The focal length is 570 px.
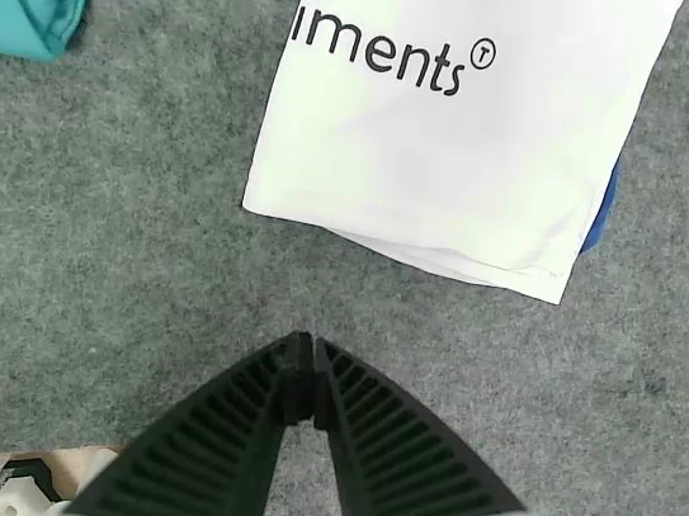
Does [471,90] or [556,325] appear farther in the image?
[556,325]

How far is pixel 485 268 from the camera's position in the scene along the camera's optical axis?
234 millimetres

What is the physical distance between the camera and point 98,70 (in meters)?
0.233

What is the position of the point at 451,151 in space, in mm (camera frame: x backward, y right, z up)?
(-229, 43, 43)

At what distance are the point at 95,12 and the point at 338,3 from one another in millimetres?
100

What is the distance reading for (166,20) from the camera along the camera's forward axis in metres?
0.235

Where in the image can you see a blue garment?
(605, 214)

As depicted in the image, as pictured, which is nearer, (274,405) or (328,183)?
(274,405)

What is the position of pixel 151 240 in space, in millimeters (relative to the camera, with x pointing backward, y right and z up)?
(-245, -82, 8)

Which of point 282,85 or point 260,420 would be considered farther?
point 282,85

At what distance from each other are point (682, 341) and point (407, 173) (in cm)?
19.0

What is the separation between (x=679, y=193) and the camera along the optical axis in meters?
0.293

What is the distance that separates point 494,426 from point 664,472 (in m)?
0.107

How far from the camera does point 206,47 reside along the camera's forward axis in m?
0.239

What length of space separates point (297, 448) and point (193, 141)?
147 mm

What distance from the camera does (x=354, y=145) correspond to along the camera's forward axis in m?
0.220

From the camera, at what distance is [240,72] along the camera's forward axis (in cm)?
24.3

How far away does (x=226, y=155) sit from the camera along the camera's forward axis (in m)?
0.247
